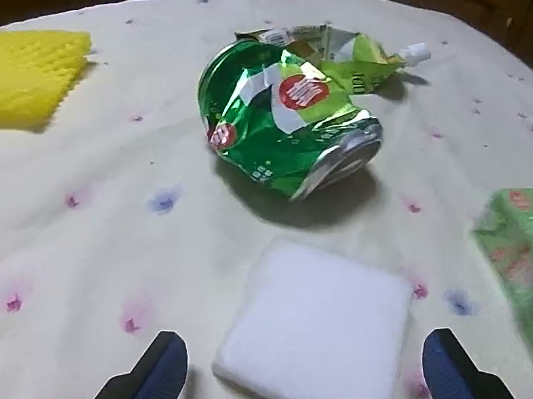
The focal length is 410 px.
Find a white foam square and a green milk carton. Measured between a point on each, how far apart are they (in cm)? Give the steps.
White foam square: at (314, 343), depth ≈ 12.3 cm
Green milk carton: at (530, 252), depth ≈ 15.7 cm
Gap in the image plane ≈ 10.0 cm
Depth gap = 15.7 − 12.3 = 3.4 cm
Distance = √(gap in the image plane² + depth gap²) = √(10.0² + 3.4²) = 10.6 cm
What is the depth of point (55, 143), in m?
0.19
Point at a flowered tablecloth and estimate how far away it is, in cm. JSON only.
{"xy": [57, 259], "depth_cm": 14.7}
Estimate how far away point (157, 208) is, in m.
0.17
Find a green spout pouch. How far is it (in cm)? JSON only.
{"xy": [361, 55], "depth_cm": 25.3}
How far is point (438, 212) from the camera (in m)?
0.20
